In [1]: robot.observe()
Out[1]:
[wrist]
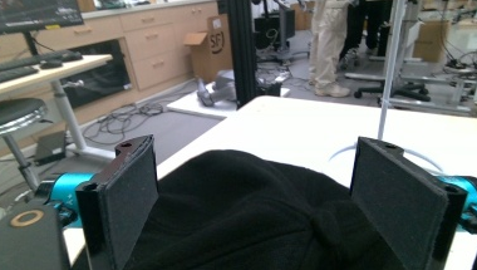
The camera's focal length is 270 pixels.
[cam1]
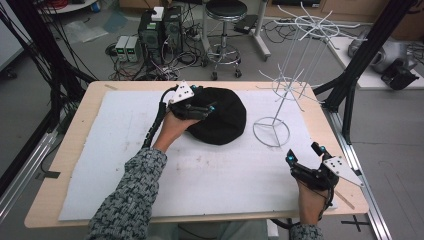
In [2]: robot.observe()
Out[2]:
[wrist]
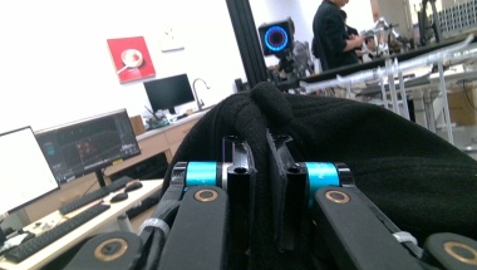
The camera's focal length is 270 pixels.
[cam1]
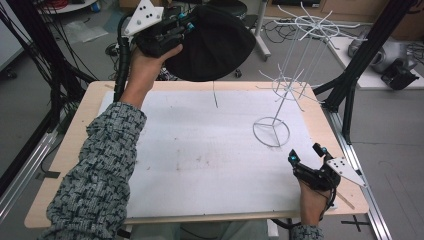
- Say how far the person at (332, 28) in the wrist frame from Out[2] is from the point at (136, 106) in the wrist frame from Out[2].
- 2128 millimetres
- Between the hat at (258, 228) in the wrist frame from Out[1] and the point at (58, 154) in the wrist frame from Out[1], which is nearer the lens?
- the hat at (258, 228) in the wrist frame from Out[1]
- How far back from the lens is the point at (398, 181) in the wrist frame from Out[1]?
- 81 millimetres
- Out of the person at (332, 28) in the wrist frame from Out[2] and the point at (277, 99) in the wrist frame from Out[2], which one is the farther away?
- the person at (332, 28) in the wrist frame from Out[2]
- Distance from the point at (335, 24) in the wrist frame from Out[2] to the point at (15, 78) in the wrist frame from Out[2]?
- 2709 millimetres
